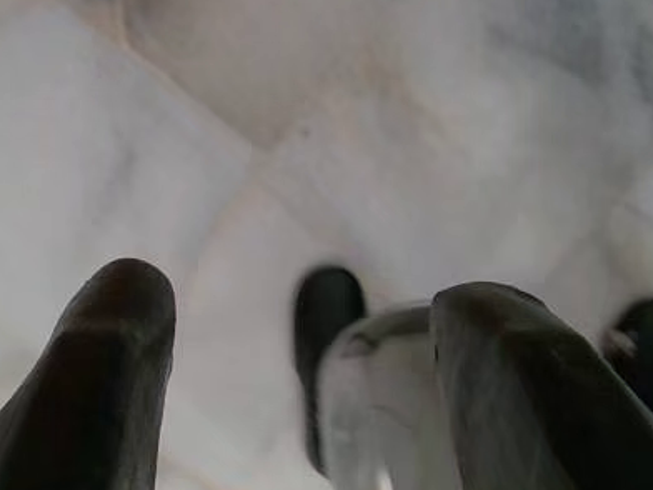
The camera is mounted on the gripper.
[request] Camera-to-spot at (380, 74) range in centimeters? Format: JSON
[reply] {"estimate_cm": 63.0}
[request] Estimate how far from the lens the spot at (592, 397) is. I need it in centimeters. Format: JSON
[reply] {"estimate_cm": 7.0}
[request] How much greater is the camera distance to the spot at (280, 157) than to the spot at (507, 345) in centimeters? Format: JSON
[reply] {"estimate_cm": 54.6}
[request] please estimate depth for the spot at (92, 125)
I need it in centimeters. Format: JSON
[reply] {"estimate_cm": 61.2}
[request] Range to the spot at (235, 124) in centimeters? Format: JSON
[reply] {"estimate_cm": 62.0}
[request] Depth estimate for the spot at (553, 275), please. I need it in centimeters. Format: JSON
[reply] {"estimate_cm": 64.6}
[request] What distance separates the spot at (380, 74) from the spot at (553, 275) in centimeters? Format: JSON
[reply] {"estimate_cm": 24.4}
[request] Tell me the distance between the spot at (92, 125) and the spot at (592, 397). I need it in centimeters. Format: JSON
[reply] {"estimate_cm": 60.7}
